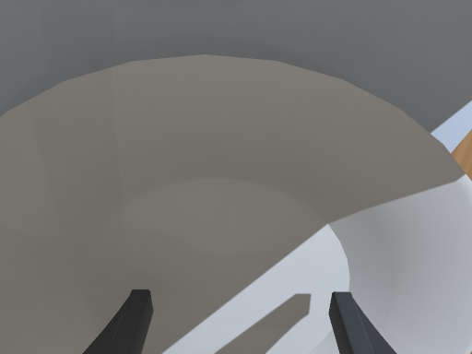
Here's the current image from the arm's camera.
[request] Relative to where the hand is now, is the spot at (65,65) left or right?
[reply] left
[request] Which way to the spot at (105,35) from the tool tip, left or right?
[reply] left
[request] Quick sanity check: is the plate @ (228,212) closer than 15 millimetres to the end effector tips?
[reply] no
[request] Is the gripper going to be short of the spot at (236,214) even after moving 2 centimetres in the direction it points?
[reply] no
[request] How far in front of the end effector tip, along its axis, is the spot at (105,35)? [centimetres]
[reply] 1.2 centimetres
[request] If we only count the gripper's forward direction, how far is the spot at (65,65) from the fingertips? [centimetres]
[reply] 1.1 centimetres
